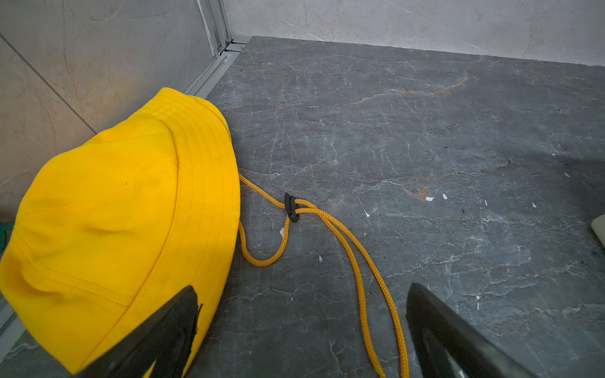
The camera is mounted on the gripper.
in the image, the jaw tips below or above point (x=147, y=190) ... below
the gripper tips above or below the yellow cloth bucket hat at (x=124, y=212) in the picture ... below
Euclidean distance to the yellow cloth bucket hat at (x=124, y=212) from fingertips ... 15.1 cm
